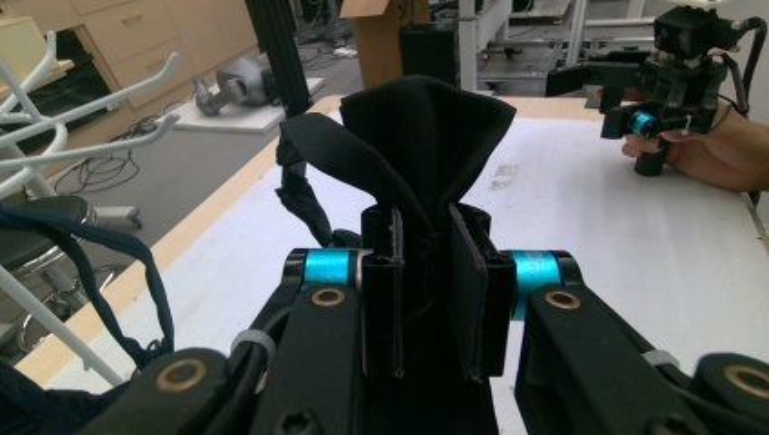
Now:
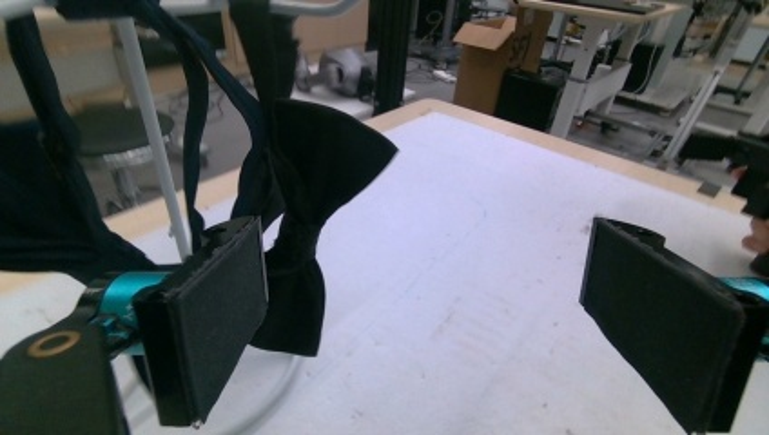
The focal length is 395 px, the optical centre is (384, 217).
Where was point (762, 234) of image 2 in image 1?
[633, 141]
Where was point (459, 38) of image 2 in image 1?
[345, 13]
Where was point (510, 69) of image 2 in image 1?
[403, 28]
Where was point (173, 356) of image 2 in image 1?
on the gripper
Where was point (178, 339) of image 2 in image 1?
on the gripper
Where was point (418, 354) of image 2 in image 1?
hidden
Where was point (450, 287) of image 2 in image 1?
hidden
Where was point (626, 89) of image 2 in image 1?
[517, 10]
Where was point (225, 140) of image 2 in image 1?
[151, 193]
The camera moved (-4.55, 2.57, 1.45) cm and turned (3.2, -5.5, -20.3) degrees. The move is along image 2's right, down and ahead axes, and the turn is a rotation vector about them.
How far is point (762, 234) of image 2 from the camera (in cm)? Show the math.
Same point in image 1: (633, 141)
Lens distortion: small
Without the rotation = (633, 141) rotated by (-3.2, 5.5, 20.3) degrees = (696, 262)
Parallax in x = 696 - 762 = -66 px
Pixels from centre = 696 - 384 = 312 px
Depth = (focal length · move right - pixels from centre · move ahead) / parallax = (395 · (-4.55) - 312 · 1.45) / (-66) = (-1797.25 - 452.4) / (-66) = -2249.65 / (-66) = 34.1 cm
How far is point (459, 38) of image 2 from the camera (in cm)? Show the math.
Same point in image 1: (345, 13)
Lens distortion: small
Without the rotation = (345, 13) rotated by (-3.2, 5.5, 20.3) degrees = (450, 45)
Parallax in x = 450 - 459 = -9 px, too small to triangulate
Depth by eye ≈ 202.3 cm
